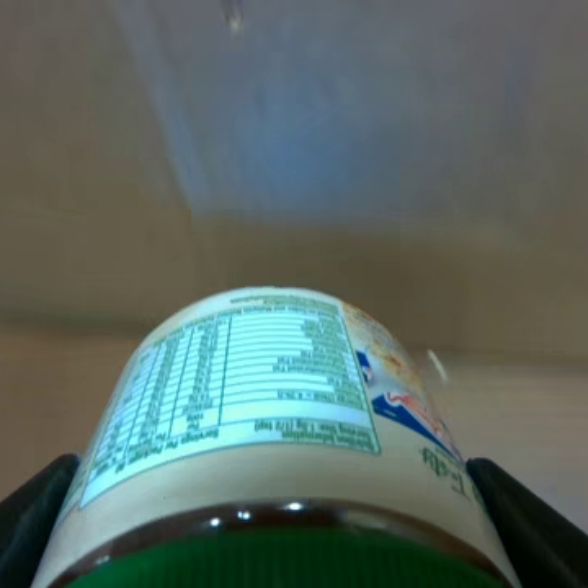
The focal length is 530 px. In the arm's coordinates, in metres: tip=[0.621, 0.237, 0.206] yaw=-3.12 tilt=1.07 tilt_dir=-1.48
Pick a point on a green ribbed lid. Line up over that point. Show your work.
Green ribbed lid: pixel (275, 557)
Spot straight below the gripper: (289, 486)
Gap right in the picture ≈ 0.003 m
Gap up in the picture ≈ -0.018 m
Picture right, in the arm's axes = (cos(yaw), sin(yaw)) = (cos(-3.12), sin(-3.12)) = (-1.000, -0.022)
Picture up, in the arm's axes = (-sin(yaw), cos(yaw)) = (0.022, -1.000)
Move = gap right × picture right + gap up × picture up = 0.003 × (-1.000, -0.022) + (-0.018) × (0.022, -1.000) = (-0.003, 0.018) m
Goal = tip + move = (0.621, 0.237) + (-0.003, 0.018) = (0.618, 0.255) m
Distance to move = √((-0.003)² + 0.018²) = 0.018 m
Already lined up (within 0.02 m)? 0.018 < 0.02, so yes
